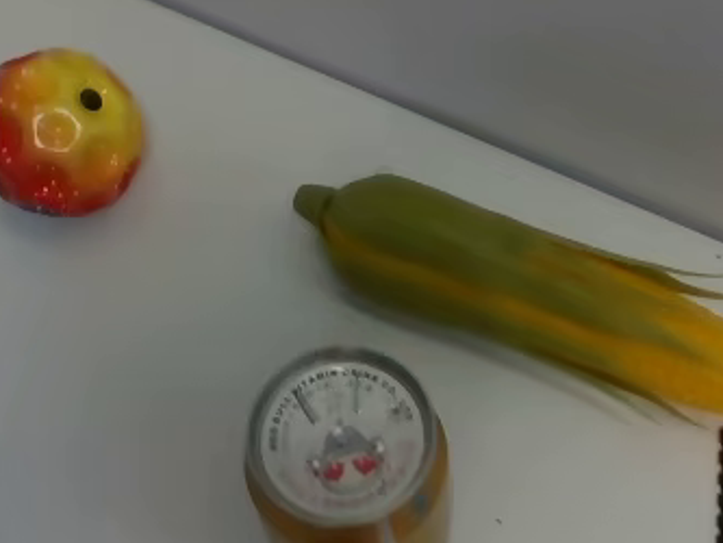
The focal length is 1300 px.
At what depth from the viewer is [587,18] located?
42.2cm

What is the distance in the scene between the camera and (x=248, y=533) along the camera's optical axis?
1.503 ft

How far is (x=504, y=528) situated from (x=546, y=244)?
0.327 feet

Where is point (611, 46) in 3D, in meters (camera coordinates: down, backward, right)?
(-0.074, -0.427, 0.082)

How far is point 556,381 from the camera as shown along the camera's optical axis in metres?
0.475

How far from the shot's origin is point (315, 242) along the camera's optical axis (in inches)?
20.46

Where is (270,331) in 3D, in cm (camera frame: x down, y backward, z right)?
(2.3, -50.2, -3.5)

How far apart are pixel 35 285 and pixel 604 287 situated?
0.746 feet

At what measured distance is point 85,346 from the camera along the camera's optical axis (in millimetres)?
509

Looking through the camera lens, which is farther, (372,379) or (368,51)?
(368,51)

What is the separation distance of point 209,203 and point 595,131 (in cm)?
16.2

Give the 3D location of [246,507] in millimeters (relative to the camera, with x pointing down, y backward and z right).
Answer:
(83, -464, -41)

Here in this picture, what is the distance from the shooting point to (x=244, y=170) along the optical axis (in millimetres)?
543

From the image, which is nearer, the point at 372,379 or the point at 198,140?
the point at 372,379

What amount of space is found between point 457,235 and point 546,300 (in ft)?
0.129

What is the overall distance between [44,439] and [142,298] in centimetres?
6.6

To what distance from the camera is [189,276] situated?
520 mm

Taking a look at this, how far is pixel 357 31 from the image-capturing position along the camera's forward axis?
51.0 cm

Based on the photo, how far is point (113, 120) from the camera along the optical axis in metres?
0.503

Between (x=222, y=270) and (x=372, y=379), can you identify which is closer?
(x=372, y=379)

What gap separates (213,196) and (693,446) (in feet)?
0.706
